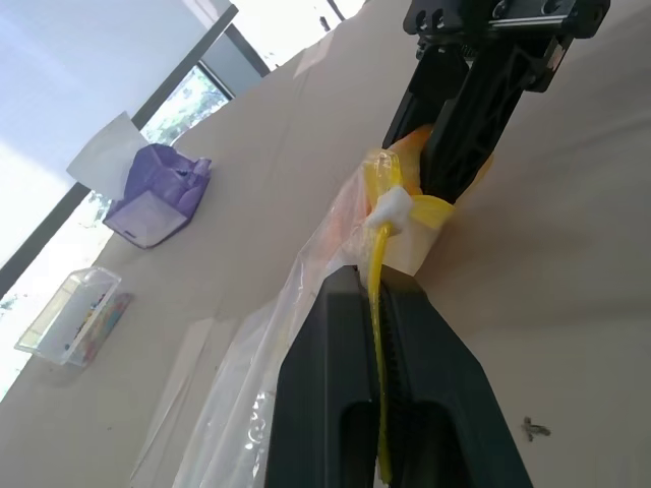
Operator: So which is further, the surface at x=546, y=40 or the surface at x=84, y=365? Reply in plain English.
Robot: The surface at x=84, y=365 is farther.
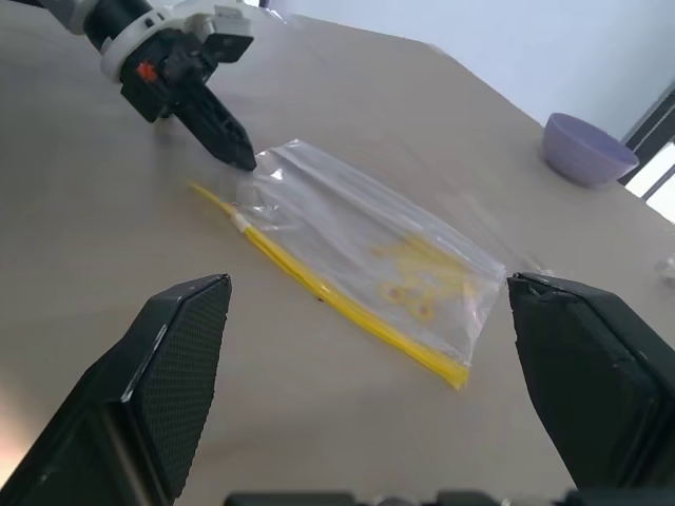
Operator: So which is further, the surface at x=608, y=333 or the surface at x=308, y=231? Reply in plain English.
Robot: The surface at x=308, y=231 is farther.
